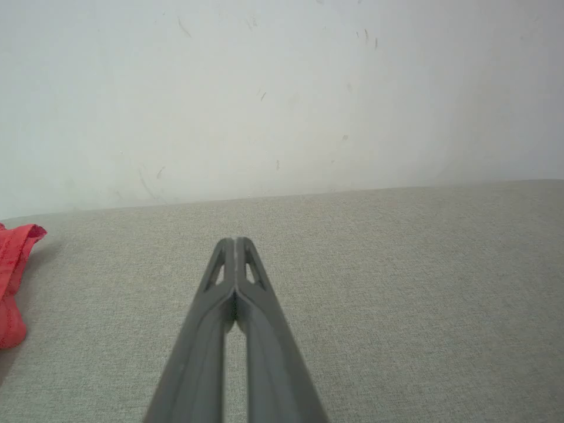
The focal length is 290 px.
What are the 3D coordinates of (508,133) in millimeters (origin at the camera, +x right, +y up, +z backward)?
(426, 149, -584)

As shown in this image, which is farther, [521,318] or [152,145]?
[152,145]

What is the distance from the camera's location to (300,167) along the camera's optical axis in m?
0.55

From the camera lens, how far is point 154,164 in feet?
1.61

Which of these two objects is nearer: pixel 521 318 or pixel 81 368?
pixel 81 368

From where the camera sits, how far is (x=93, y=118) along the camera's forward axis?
42.8 cm

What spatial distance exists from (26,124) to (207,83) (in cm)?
30.5

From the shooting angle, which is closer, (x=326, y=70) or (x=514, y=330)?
(x=514, y=330)

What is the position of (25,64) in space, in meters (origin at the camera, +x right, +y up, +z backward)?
(-0.375, 0.218, -0.365)

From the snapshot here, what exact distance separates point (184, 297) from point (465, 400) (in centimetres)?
22.7

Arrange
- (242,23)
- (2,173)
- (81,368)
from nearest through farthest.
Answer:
1. (81,368)
2. (242,23)
3. (2,173)

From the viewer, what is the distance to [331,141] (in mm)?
526

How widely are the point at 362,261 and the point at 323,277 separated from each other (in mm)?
49

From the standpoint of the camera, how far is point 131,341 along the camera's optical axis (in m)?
0.23

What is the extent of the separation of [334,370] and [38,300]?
28.2 cm

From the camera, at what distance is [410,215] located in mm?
392

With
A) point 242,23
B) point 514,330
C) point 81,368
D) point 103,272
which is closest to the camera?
point 81,368

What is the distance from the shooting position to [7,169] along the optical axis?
445mm

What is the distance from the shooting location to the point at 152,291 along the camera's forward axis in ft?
0.88

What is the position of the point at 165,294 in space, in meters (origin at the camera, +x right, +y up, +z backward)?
(-0.111, -0.080, -0.267)

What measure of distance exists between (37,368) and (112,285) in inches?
3.56

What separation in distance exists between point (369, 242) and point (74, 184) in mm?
507

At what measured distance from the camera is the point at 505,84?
1.731 ft
